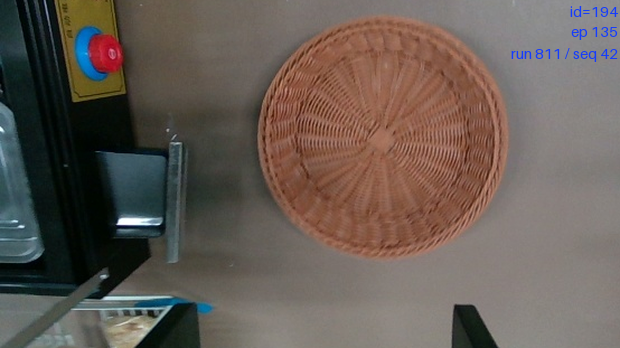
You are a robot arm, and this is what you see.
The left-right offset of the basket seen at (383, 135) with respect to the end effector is 4.2 centimeters to the right.
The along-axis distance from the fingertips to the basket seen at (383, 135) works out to 39.4 centimeters.
